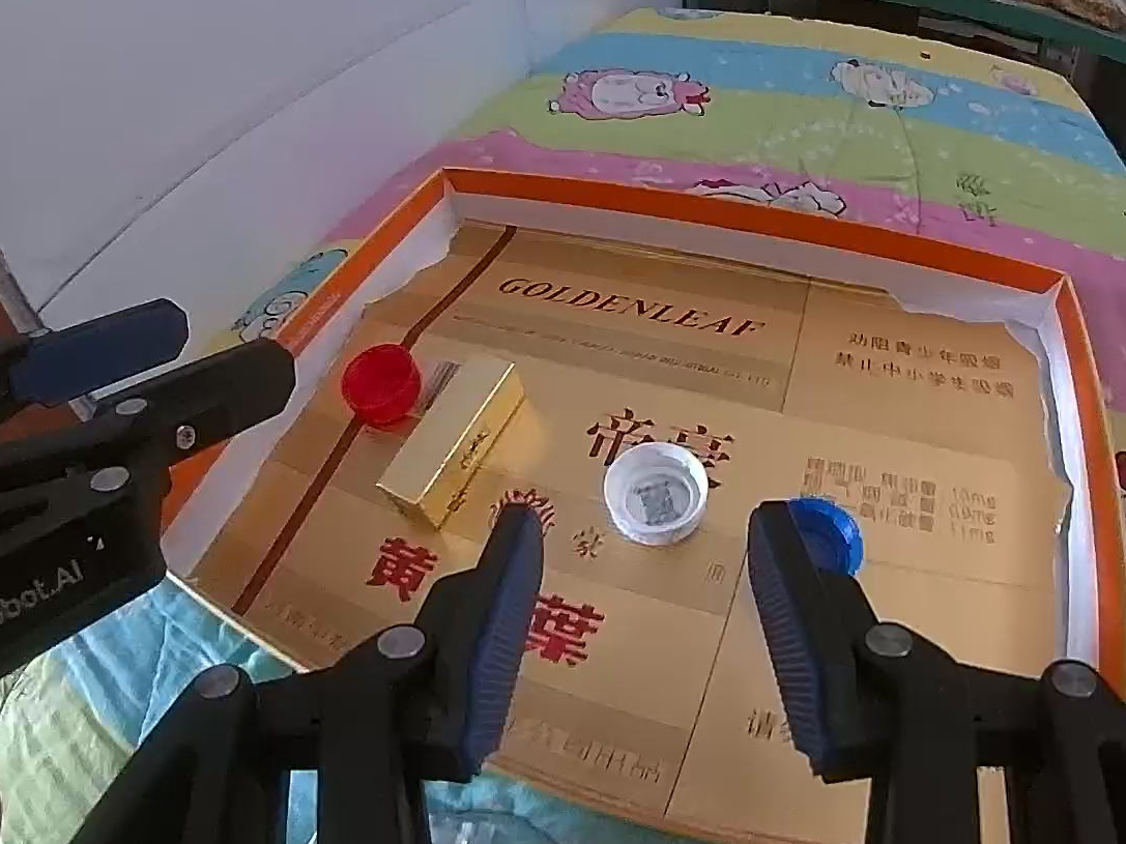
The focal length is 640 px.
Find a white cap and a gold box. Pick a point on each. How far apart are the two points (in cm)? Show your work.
White cap: pixel (654, 484), depth ≈ 18.9 cm
Gold box: pixel (463, 418), depth ≈ 20.0 cm
Offset across the image ≈ 6.5 cm
Depth offset = 20.0 - 18.9 = 1.1 cm
Straight-line distance = √(offset across the image² + depth offset²) = √(6.5² + 1.1²) = 6.6 cm
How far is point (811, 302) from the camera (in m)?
0.265
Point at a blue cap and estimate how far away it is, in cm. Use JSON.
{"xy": [832, 535], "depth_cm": 17.4}
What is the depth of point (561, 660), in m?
0.163
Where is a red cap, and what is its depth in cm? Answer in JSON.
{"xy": [383, 376], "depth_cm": 22.2}
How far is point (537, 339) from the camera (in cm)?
25.0
